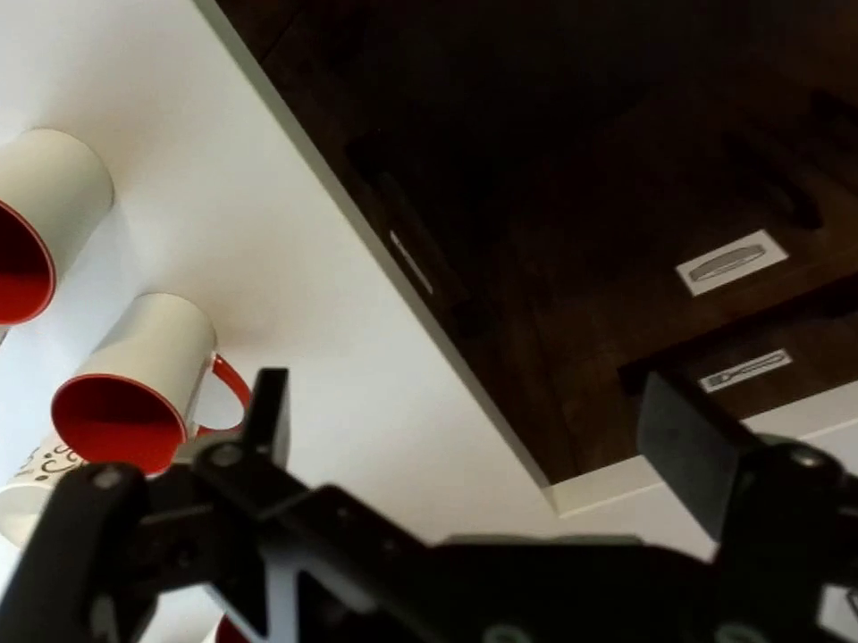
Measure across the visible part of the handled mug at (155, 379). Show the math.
Actual size ≈ 13.0 cm
Opposite edges: (70, 447), (215, 334)
Size in pixels = √((215 − 70)² + (447 − 334)²) = 184 px
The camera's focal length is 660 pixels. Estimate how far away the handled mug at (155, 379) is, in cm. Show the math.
Depth = focal length × actual size / size in pixels = 660 × 13.0 / 184 = 46.6 cm
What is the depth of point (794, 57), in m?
1.03
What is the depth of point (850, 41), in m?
0.97
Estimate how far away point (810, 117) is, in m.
0.87
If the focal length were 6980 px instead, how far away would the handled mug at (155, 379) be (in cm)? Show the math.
Depth = focal length × actual size / size in pixels = 6980 × 13.0 / 184 = 493.2 cm
